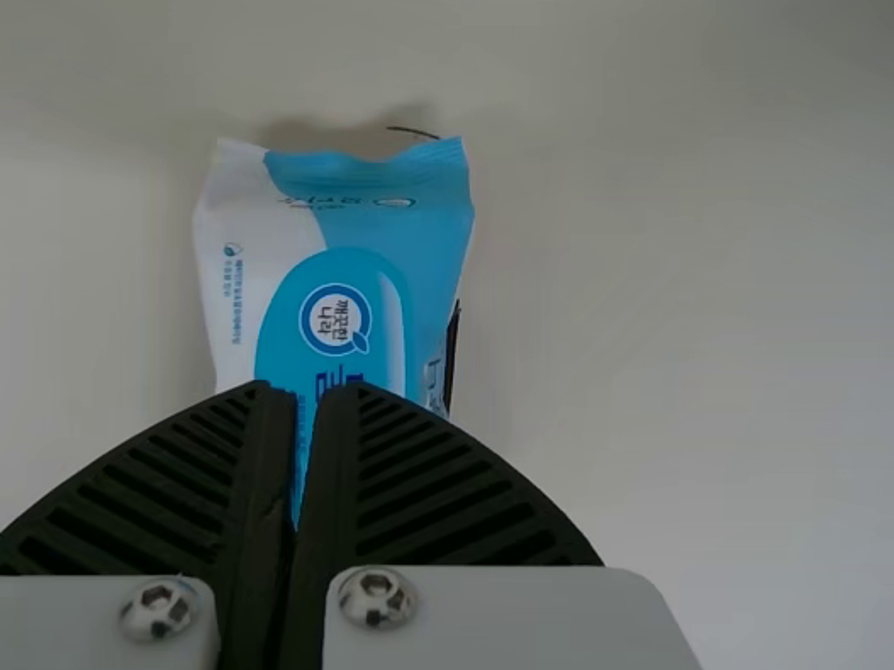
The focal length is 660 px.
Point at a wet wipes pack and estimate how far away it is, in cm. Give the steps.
Location: (331, 251)
Edge pixels: (207, 331), (444, 328)
Span in the image = sqrt((444 - 207)**2 + (331 - 328)**2) = 237 px
True span ~ 6.8 cm
Distance from the camera = focal length * true span / span in the image = 660 * 6.8 / 237 = 18.9 cm
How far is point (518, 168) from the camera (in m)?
0.230
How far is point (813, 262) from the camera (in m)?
0.238
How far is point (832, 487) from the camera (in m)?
0.252
